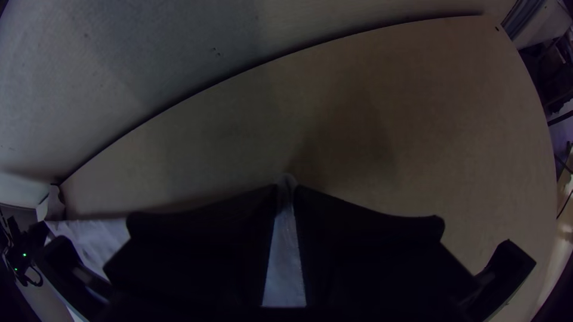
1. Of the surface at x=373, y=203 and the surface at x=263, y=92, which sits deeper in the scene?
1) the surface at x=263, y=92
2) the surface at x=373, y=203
1
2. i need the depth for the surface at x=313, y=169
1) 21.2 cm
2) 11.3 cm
2
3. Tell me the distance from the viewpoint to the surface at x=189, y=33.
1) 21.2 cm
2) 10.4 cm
2
